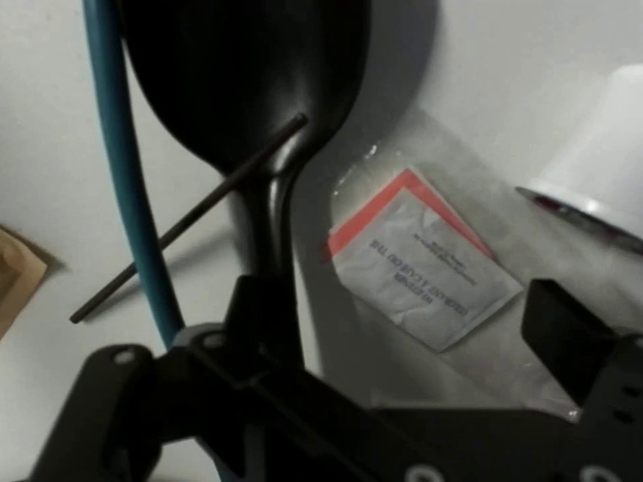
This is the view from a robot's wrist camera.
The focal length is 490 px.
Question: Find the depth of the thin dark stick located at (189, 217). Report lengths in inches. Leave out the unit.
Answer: 6.6

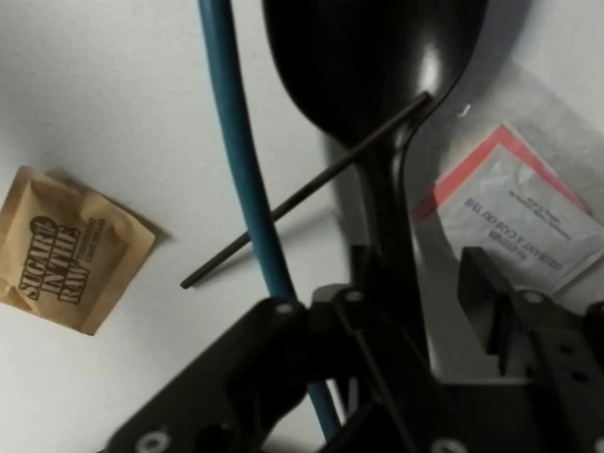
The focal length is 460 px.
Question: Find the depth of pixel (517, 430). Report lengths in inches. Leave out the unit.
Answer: 3.2

